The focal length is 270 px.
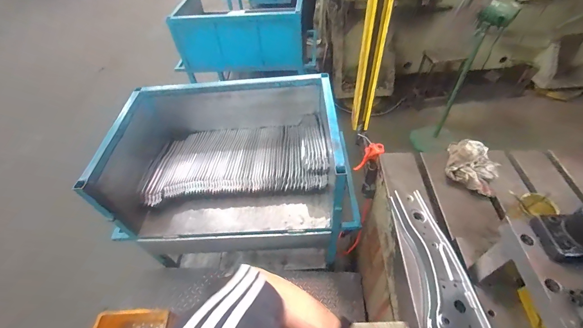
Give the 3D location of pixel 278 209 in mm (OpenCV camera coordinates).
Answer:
(-66, 222, 1327)

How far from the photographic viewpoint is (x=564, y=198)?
0.74 metres

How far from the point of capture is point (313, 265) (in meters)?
1.71

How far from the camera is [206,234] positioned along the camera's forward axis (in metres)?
1.23

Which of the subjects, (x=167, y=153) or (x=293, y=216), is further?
(x=167, y=153)

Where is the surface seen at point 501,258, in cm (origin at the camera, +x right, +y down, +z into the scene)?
(41.3, 18.5, 53.1)

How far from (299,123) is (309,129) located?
0.14 meters

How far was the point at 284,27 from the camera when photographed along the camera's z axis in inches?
79.97

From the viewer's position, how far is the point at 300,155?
4.463 feet

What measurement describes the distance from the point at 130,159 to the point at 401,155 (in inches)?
49.01

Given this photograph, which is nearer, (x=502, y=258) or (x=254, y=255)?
(x=502, y=258)

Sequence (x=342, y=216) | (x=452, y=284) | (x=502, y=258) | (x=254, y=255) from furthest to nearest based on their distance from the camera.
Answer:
(x=254, y=255) → (x=342, y=216) → (x=452, y=284) → (x=502, y=258)

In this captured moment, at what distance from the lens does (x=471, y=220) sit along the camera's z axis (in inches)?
32.02

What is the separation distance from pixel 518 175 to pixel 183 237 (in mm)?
1303

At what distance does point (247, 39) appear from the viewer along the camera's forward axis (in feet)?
7.05

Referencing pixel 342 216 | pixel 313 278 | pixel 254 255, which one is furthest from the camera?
pixel 254 255

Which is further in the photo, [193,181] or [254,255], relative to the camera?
[254,255]

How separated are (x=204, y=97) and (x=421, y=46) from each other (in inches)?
79.52

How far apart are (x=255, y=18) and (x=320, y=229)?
164.7 cm

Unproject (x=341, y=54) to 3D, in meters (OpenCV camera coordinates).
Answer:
(0.485, -1.059, 2.625)

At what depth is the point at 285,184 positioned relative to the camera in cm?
130.8

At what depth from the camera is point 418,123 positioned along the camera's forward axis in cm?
254.0

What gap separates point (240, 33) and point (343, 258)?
1.82 metres
